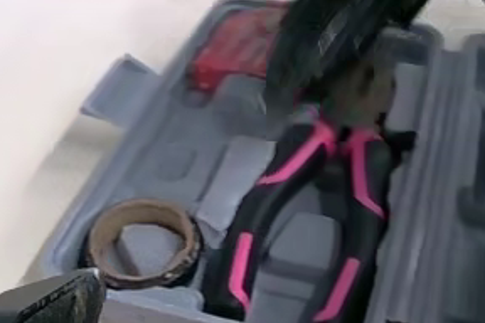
the tape roll width across - 1.6in.
camera range to the tape roll - 9.6in.
